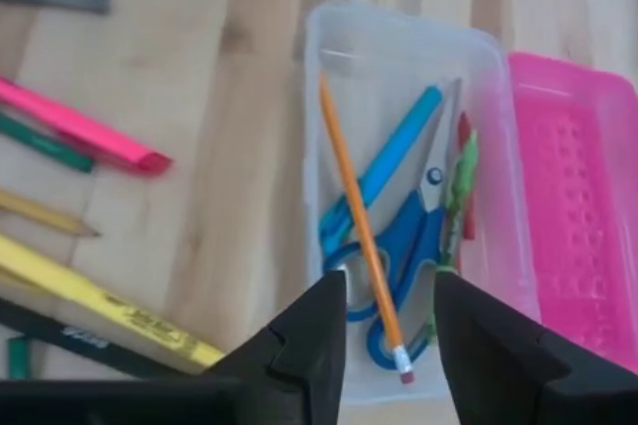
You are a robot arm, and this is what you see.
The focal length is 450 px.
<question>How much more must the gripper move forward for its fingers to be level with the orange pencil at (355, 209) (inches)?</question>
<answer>5.3</answer>
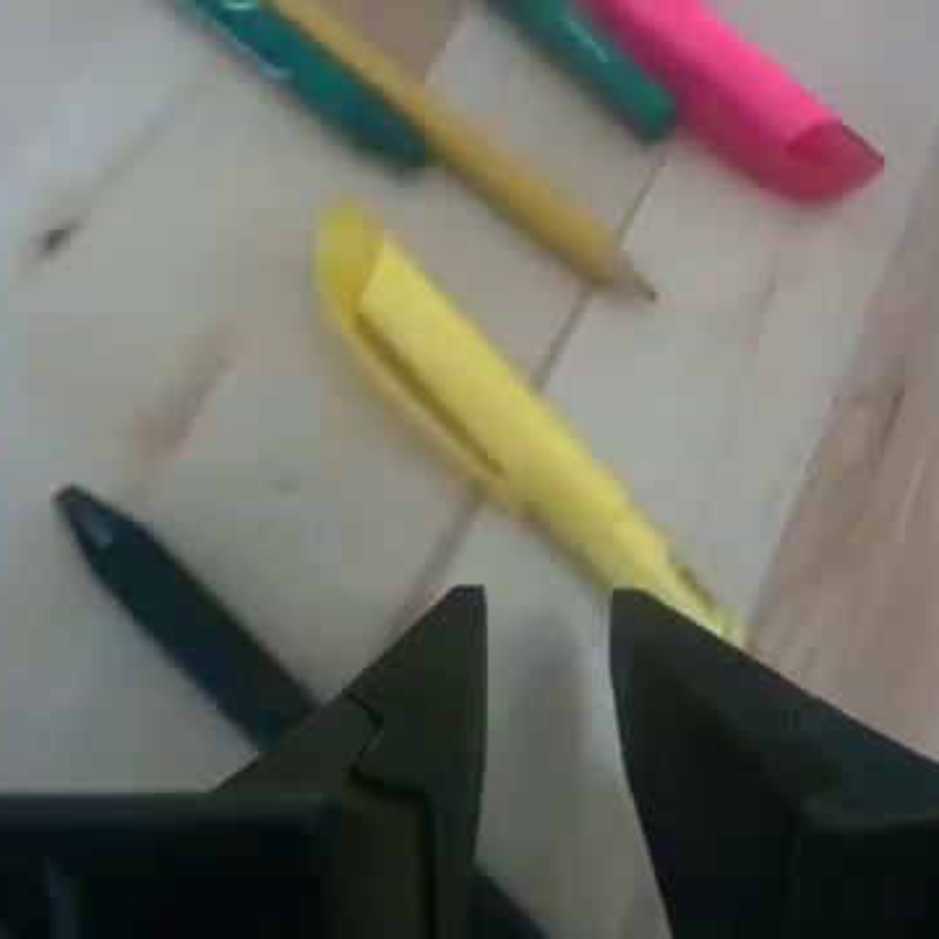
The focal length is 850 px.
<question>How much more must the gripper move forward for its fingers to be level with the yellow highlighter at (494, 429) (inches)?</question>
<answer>0.9</answer>
